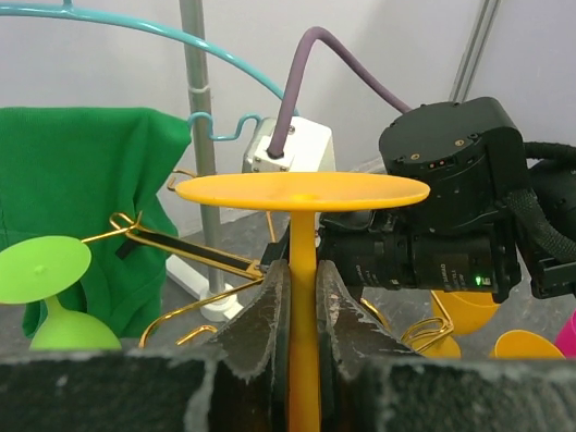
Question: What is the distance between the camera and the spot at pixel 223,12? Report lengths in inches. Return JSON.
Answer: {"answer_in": 23.3}

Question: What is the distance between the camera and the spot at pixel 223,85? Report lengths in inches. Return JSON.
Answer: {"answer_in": 25.9}

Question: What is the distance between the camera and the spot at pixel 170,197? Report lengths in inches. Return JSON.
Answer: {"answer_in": 28.9}

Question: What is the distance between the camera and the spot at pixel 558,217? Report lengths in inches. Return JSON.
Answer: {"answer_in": 9.2}

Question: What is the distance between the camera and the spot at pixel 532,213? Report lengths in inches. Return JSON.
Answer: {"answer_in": 8.5}

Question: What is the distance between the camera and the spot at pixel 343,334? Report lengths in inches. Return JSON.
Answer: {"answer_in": 3.3}

